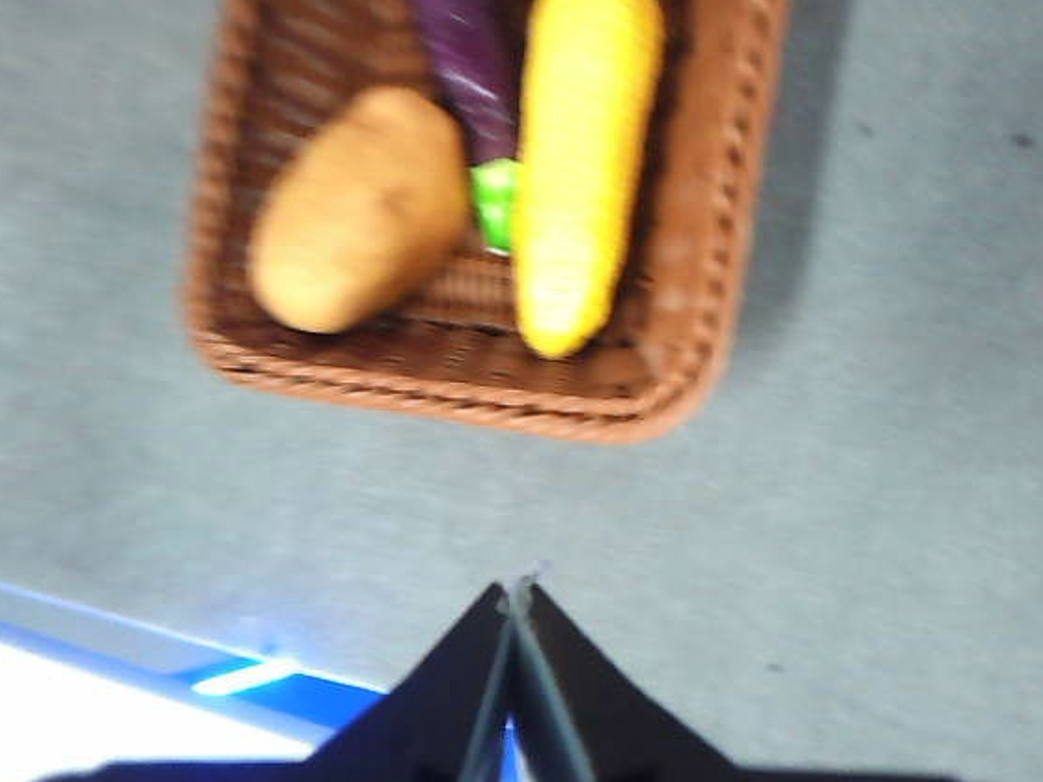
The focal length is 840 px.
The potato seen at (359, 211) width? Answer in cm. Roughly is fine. 6 cm
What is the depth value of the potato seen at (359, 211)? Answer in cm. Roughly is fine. 28 cm
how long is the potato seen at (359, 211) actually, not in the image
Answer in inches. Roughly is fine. 4 in
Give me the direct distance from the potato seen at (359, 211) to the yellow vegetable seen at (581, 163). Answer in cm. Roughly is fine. 8 cm
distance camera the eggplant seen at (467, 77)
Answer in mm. 298 mm
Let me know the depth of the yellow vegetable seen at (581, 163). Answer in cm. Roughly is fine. 29 cm
